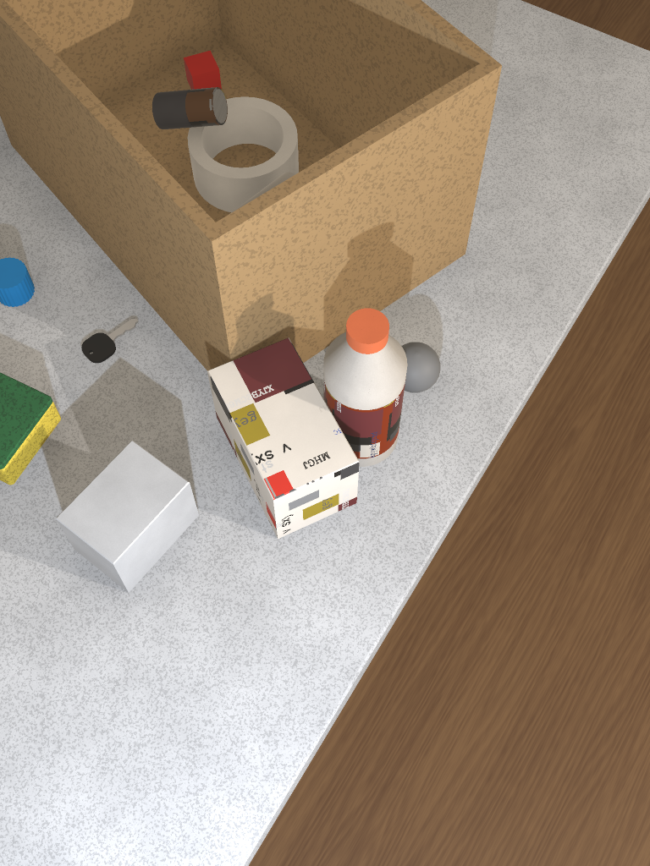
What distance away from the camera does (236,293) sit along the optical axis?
28.27 inches

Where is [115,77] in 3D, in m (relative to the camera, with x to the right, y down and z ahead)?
(-0.209, -0.355, 0.995)

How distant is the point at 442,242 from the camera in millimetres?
874

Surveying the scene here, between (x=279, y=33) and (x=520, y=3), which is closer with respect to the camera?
(x=279, y=33)

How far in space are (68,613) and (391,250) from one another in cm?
38.7

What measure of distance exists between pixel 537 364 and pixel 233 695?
380mm

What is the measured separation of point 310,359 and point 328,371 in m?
0.143

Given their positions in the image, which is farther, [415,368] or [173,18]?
[173,18]

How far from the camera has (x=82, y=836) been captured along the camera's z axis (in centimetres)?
68.8

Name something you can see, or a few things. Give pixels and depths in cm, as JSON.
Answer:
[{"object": "cap", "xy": [14, 282], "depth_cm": 87.5}, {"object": "box", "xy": [129, 515], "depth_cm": 73.2}]

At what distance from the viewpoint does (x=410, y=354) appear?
2.695 ft

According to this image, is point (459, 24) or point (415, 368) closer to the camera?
point (415, 368)

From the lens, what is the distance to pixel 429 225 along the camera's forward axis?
32.89 inches

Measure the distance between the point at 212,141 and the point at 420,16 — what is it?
273mm

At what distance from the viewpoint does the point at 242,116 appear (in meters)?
0.951

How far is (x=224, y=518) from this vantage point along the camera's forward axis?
0.799 m

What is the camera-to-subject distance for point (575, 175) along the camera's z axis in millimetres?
967

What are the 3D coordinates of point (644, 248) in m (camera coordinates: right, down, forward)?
(0.552, -0.319, 1.723)
